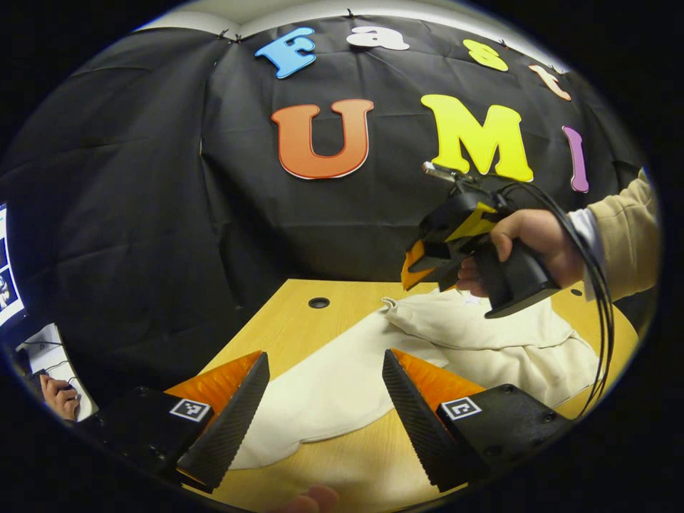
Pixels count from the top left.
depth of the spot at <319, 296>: 602 mm
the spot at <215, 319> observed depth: 722 mm
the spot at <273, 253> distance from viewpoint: 720 mm
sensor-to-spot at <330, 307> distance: 542 mm
